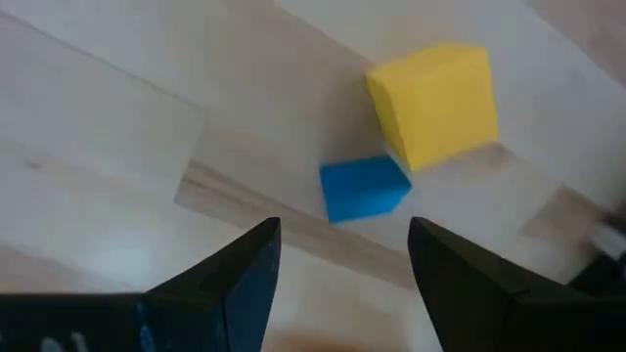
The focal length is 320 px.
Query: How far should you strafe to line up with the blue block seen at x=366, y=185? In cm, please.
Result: 1.1 cm to the right
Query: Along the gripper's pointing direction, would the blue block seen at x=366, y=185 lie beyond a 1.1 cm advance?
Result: yep
